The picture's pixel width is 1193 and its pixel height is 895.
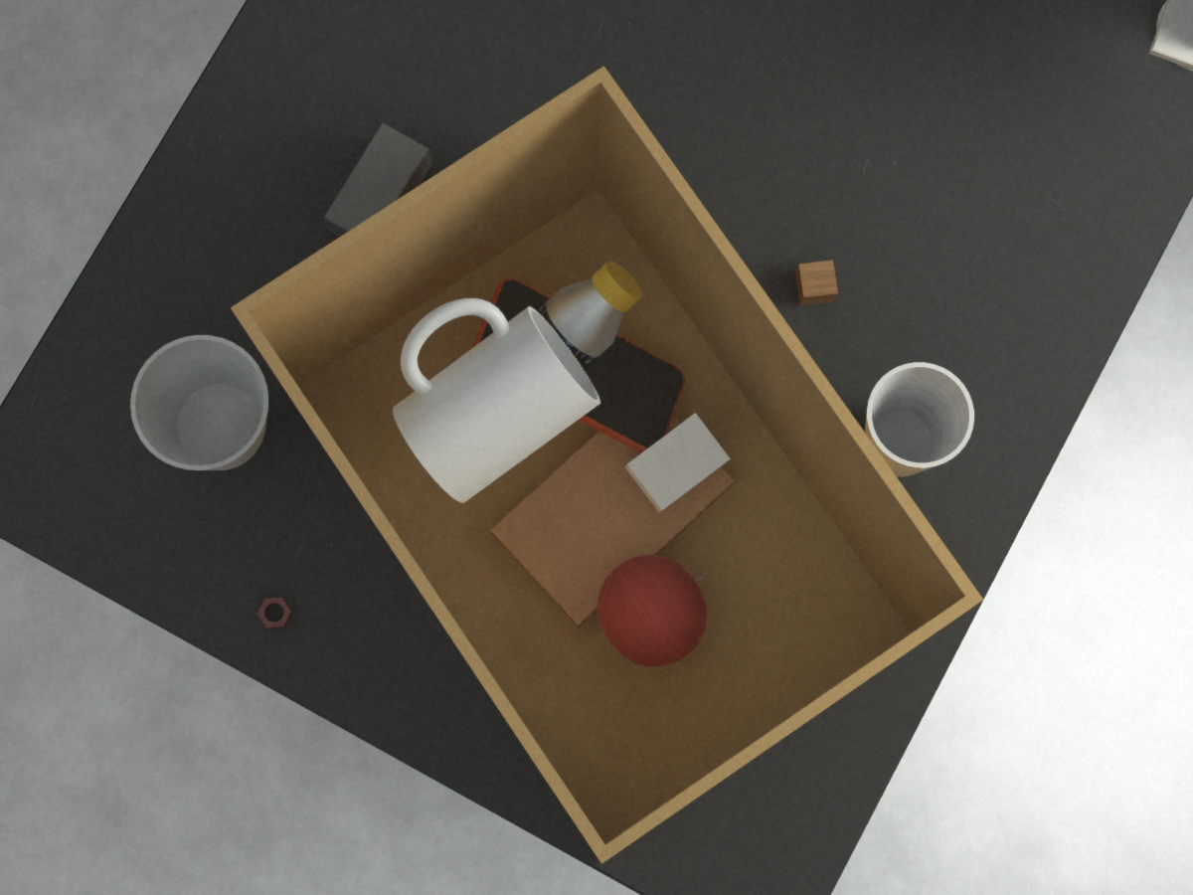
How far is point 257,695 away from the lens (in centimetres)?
218.7

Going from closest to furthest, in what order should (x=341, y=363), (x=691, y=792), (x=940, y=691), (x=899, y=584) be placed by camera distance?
1. (x=691, y=792)
2. (x=899, y=584)
3. (x=341, y=363)
4. (x=940, y=691)

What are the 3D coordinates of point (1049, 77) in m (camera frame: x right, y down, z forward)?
(0.313, -0.256, 1.540)

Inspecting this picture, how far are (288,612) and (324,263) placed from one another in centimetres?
27.9

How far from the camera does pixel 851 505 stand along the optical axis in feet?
4.572

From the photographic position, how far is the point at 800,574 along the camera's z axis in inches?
58.12

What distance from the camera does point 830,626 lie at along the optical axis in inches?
57.89

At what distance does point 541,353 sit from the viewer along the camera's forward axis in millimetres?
1295

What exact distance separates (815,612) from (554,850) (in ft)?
2.523

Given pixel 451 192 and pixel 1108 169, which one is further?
pixel 1108 169

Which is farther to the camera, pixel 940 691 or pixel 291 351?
pixel 940 691

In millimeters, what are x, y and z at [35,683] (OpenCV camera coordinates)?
(-551, 232, 2188)

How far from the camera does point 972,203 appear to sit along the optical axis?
1.524 meters

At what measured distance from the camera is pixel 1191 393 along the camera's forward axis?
224.5 cm

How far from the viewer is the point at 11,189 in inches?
89.60

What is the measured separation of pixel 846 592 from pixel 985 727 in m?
0.764

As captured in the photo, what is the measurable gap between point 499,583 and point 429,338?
172 mm
